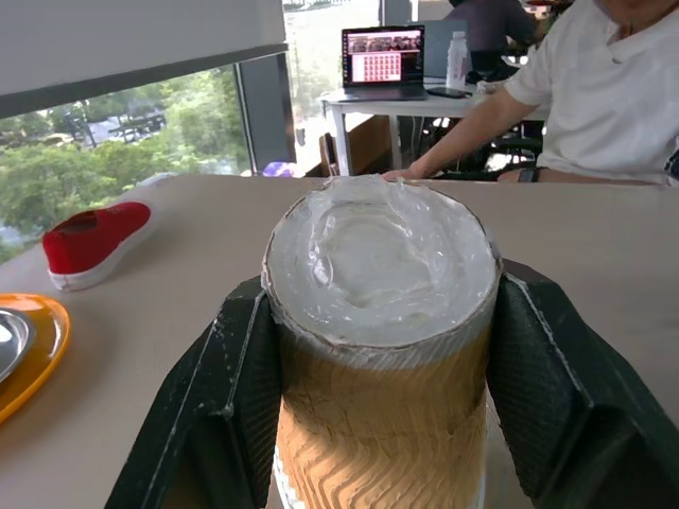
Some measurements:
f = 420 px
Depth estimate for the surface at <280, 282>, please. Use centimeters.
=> 8.2 cm
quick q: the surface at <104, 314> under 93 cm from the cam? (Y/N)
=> Y
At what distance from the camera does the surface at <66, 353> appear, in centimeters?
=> 32.9 cm
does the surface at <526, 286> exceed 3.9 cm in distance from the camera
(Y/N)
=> Y
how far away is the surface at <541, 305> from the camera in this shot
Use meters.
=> 0.069 m
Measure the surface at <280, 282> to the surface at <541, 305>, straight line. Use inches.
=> 1.9 in
